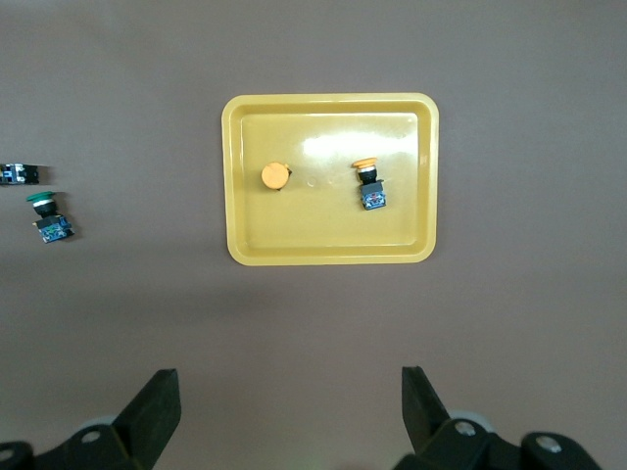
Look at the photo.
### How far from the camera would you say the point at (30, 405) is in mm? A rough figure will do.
671

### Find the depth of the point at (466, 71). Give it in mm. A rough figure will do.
592

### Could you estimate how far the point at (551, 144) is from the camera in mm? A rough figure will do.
608

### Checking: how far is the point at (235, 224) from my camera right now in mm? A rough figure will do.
604

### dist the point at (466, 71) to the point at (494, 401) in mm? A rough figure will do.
565

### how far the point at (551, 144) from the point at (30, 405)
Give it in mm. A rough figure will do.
999

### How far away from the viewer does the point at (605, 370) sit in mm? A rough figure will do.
662

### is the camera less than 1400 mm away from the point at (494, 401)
yes

